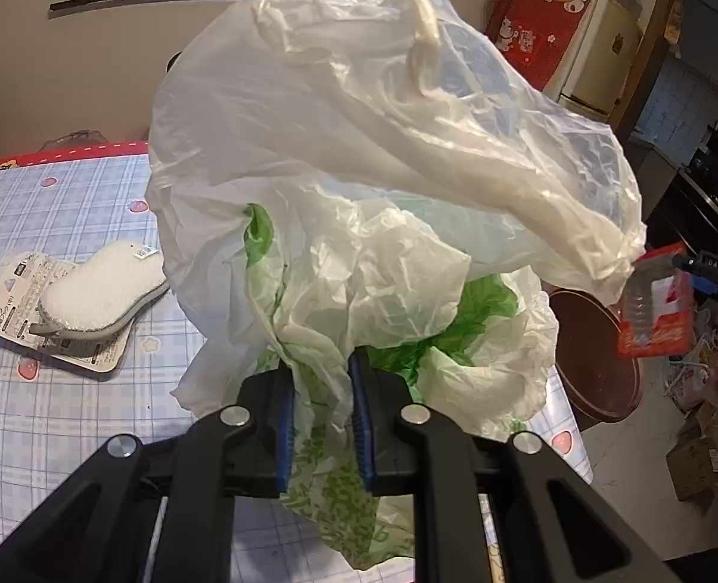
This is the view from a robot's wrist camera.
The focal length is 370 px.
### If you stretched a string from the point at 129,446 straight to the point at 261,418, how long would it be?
Roughly 3.0 centimeters.

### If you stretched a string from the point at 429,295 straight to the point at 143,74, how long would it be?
Roughly 137.5 centimeters.

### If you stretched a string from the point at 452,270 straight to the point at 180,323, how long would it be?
Roughly 30.0 centimeters.

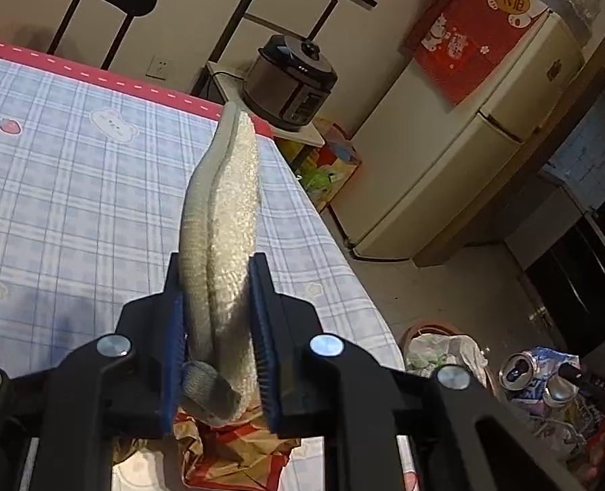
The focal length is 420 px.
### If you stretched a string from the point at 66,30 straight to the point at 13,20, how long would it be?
Roughly 19.7 centimeters.

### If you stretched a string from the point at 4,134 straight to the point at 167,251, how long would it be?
Roughly 22.7 centimeters.

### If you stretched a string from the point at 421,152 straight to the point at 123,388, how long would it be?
Roughly 172.7 centimeters.

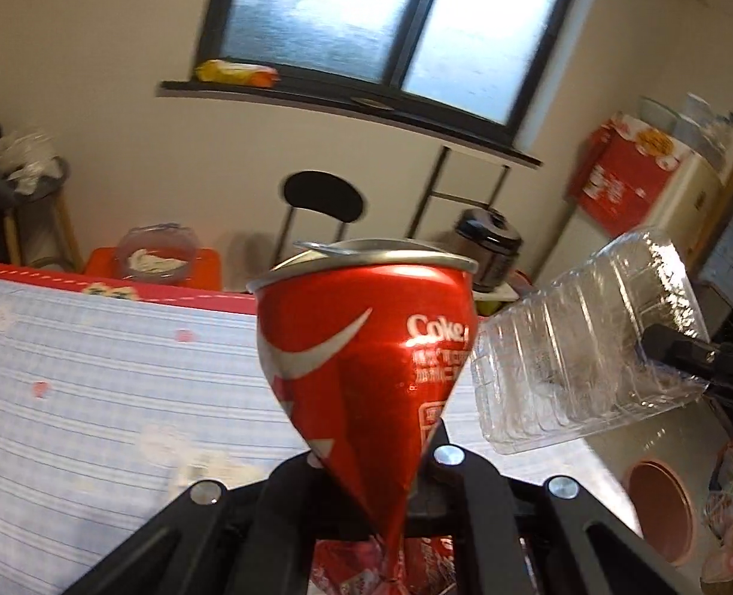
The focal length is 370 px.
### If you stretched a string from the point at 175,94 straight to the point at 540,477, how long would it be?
Roughly 135.3 centimeters.

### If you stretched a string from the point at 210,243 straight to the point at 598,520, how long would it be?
Roughly 146.2 centimeters.

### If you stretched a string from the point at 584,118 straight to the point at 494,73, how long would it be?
Roughly 51.0 centimeters.

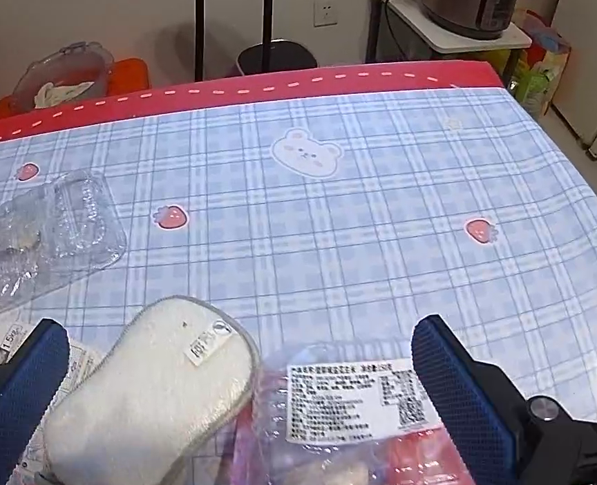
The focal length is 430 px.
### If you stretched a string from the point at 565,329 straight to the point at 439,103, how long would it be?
Roughly 27.1 centimeters.

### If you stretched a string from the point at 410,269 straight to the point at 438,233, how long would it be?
Roughly 4.4 centimeters.

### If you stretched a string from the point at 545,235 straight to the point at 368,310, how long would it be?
Roughly 18.9 centimeters.

